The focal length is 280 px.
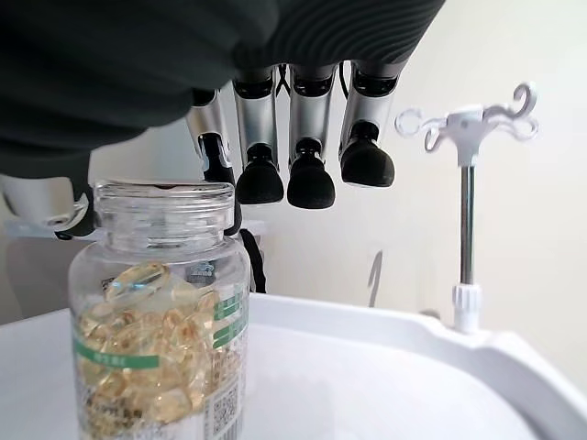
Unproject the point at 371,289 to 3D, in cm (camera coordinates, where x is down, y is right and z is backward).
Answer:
(14.3, 17.8, -61.2)

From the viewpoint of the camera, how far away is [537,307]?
50.7 centimetres

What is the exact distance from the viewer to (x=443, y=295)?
0.562 meters

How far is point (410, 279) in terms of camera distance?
58.5cm

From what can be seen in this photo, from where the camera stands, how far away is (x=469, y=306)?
1.228 feet

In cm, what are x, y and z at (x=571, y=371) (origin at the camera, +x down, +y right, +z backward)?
(25.9, 49.5, -48.6)

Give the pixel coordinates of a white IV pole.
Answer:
[468, 184]

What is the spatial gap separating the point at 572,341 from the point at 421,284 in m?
0.255

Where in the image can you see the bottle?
(160,321)

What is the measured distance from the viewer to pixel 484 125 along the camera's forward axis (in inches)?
15.57

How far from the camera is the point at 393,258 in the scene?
0.596m

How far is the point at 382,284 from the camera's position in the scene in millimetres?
603

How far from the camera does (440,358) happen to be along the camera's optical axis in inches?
15.31
